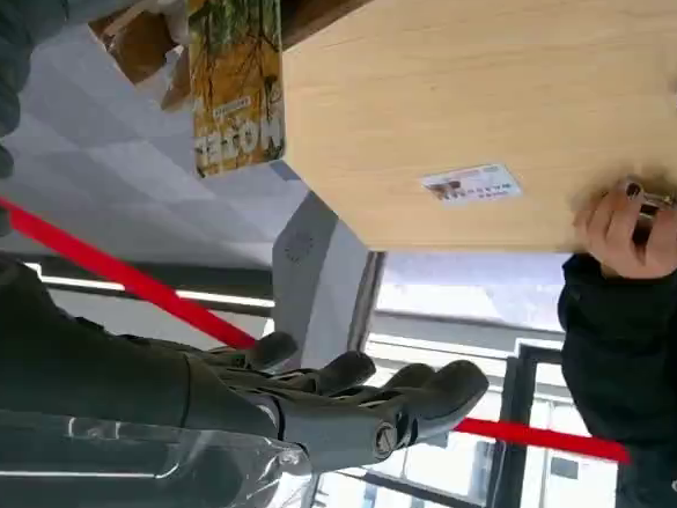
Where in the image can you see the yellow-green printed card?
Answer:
<237, 80>
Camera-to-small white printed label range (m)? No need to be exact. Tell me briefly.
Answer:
Roughly 0.5 metres from the viewpoint.
